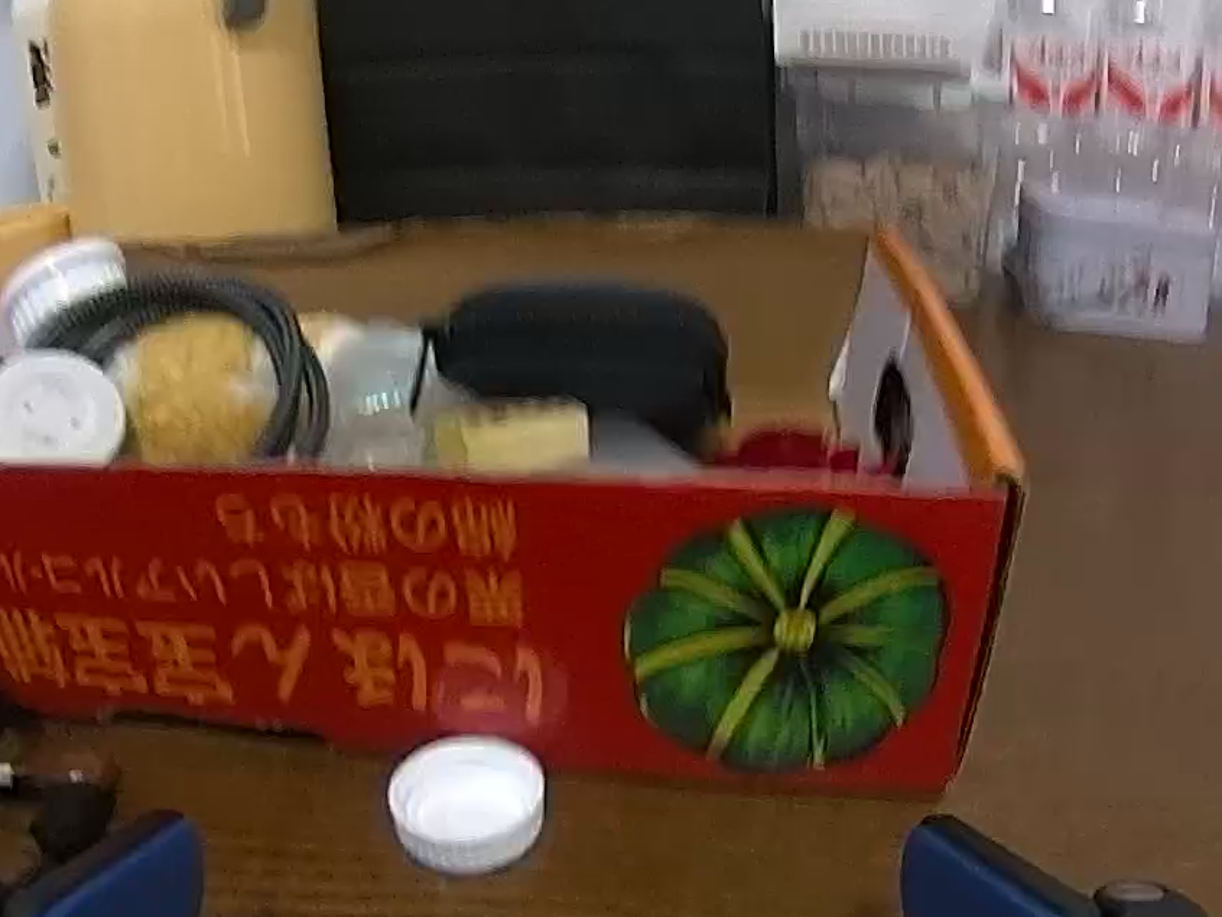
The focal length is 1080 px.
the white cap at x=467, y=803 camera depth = 0.200 m
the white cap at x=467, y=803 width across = 0.031 m
